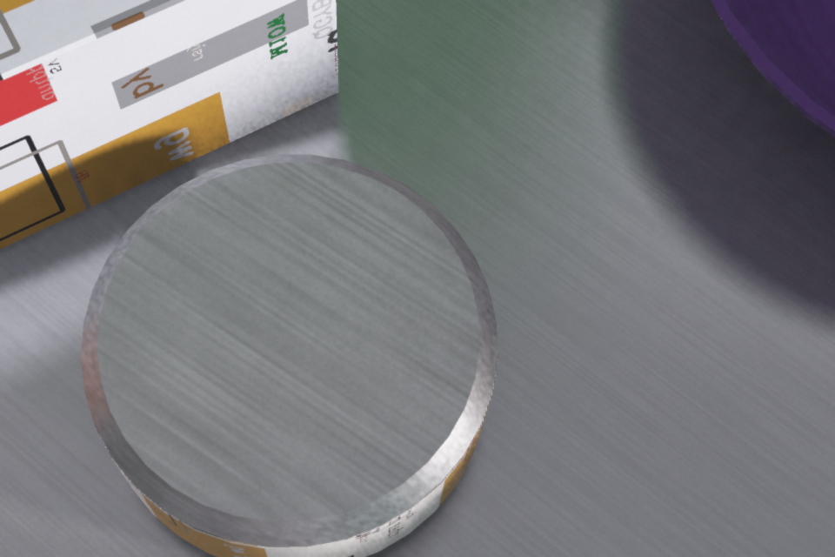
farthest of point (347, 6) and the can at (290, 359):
point (347, 6)
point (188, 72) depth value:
29 centimetres
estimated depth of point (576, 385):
31 centimetres
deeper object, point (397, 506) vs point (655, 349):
point (655, 349)
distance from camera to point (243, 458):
26 centimetres
